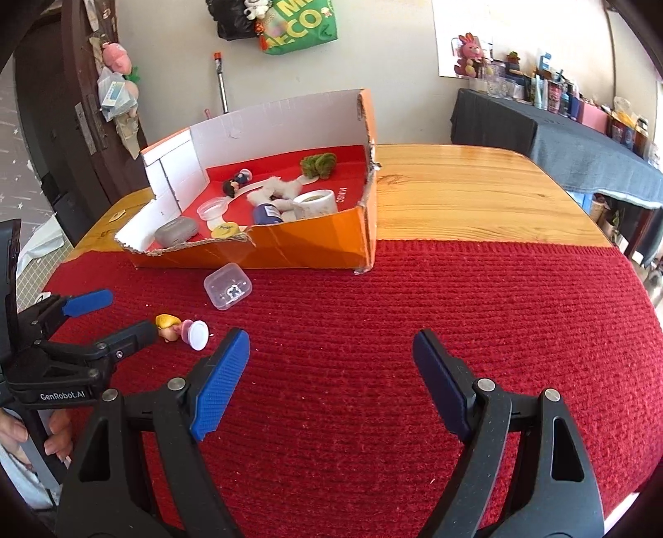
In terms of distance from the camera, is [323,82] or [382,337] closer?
[382,337]

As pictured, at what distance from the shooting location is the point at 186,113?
111.0cm

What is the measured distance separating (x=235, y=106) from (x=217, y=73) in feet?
0.72

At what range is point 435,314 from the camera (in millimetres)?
152

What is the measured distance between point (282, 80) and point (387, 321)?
50.09 inches

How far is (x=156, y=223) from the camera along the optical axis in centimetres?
28.0

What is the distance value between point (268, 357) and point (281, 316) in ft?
0.10

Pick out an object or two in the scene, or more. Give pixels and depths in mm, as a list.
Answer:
- figurine [168,327]: 150 mm
- wooden table [477,199]: 251 mm

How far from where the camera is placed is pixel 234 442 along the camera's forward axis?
10.9cm

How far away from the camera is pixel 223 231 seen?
0.764 feet

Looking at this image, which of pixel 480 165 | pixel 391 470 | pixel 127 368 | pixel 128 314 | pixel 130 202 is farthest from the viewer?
pixel 130 202

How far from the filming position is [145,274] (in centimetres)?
23.4

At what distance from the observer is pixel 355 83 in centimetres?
97.6

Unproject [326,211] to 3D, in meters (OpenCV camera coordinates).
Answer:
(-0.002, -0.042, 0.198)

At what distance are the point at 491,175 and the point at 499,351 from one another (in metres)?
0.28

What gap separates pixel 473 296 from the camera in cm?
15.5

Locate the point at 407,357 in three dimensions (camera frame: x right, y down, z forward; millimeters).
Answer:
(45, 53, 135)

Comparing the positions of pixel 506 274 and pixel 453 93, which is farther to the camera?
pixel 453 93
